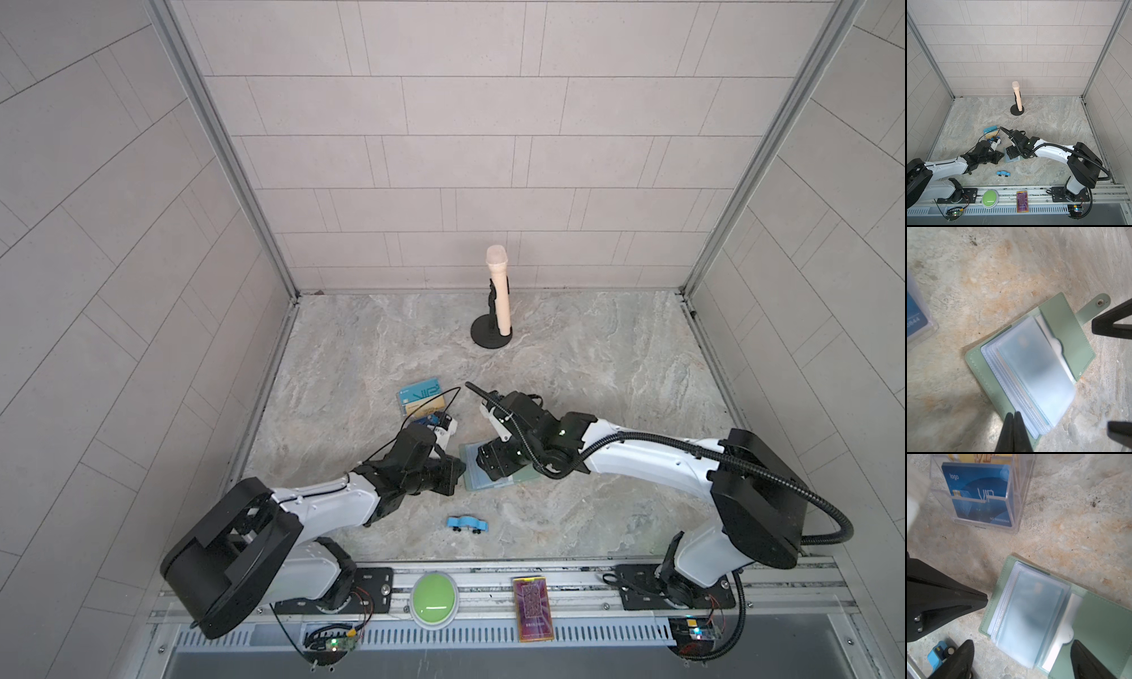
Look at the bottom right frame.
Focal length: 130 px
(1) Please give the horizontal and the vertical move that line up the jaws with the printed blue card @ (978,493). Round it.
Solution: That's 0.05 m to the left and 0.10 m up.
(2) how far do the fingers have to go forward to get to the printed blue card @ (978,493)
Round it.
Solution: About 0.11 m.
